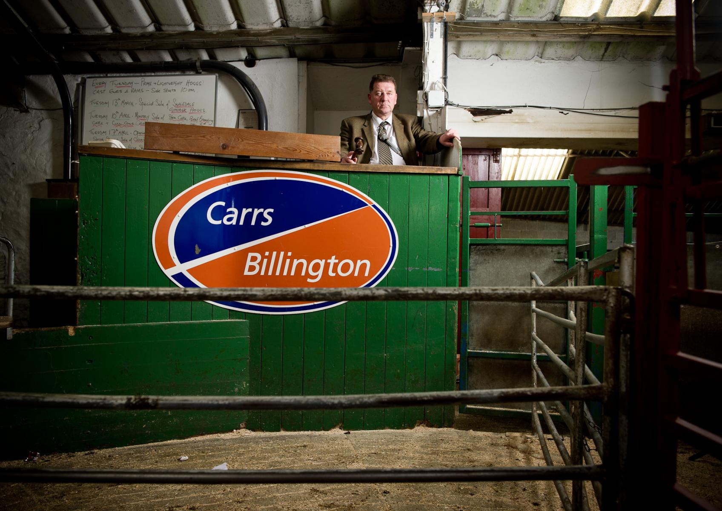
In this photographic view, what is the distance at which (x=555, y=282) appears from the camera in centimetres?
230

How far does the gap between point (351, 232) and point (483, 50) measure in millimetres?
2700

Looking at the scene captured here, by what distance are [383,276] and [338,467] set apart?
1.24 meters

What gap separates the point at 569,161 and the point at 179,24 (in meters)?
5.99

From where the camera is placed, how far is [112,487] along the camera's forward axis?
1922mm

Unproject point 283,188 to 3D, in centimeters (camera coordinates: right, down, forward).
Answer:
(-54, -47, 266)

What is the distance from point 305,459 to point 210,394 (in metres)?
0.78

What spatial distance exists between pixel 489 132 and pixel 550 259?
1.49 m

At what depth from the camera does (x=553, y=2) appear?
363 centimetres

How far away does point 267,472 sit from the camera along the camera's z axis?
0.99 meters

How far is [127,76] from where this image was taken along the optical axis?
4.40 metres

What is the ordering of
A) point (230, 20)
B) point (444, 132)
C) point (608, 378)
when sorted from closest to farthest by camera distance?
point (608, 378) < point (444, 132) < point (230, 20)

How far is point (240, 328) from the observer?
264cm

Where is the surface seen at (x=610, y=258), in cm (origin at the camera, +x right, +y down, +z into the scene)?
(83, 1, 127)

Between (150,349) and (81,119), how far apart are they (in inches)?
137

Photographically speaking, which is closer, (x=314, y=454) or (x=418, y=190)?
(x=314, y=454)

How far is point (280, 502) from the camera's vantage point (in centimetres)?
182

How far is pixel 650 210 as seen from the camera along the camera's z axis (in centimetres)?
101

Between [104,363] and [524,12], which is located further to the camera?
[524,12]

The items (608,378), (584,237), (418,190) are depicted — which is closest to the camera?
(608,378)

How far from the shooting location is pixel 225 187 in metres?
2.60

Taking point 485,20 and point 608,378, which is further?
point 485,20

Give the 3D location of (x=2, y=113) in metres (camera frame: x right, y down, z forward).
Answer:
(-4.21, -1.66, 4.47)
